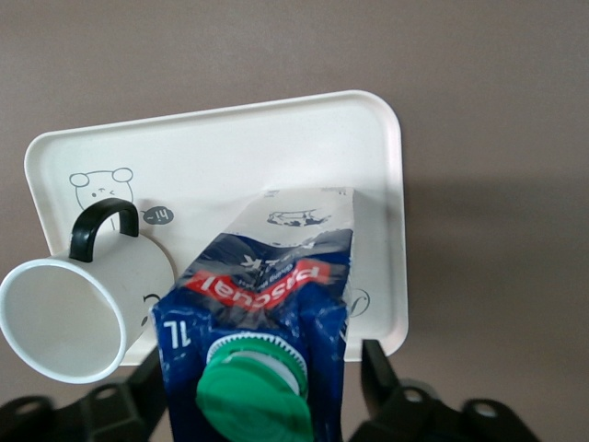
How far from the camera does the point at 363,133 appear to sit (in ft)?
0.866

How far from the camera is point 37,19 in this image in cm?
27.4

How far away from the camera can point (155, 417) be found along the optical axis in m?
0.128

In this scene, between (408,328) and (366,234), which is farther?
(408,328)

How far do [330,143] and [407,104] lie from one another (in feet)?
0.201

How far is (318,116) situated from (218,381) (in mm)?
211

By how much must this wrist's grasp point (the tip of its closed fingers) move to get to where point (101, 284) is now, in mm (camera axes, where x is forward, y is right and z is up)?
(69, -117, 19)

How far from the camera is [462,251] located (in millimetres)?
282

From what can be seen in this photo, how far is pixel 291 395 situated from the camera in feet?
0.311

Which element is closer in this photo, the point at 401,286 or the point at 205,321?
the point at 205,321

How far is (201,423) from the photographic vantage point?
4.38 inches

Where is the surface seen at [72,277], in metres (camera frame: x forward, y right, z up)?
(0.286, -0.182, -0.045)

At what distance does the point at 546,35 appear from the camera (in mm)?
235

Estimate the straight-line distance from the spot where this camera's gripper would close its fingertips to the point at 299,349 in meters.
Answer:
0.067

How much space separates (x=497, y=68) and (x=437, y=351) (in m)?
0.228

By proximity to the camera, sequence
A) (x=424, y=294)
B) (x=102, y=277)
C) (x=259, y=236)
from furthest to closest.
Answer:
(x=424, y=294)
(x=102, y=277)
(x=259, y=236)

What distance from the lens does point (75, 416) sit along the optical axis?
0.105 m

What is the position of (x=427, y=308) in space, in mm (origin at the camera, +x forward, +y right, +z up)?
(299, 110, -73)

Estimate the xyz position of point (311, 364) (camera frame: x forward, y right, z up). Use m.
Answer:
(0.104, 0.004, -0.041)

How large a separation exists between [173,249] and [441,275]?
22.8 centimetres

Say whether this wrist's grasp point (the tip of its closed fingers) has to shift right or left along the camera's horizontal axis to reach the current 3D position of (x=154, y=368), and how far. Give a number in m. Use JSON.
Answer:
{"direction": "left", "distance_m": 0.040}

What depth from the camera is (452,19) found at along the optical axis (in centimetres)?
23.9

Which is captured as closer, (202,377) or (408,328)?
(202,377)

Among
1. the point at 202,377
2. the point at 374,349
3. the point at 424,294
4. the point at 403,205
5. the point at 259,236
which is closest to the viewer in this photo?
the point at 202,377

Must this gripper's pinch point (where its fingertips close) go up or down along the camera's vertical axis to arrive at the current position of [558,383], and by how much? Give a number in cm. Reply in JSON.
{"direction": "down", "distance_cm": 7.8}

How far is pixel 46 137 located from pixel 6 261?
0.138m

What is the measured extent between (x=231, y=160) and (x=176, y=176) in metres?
0.050
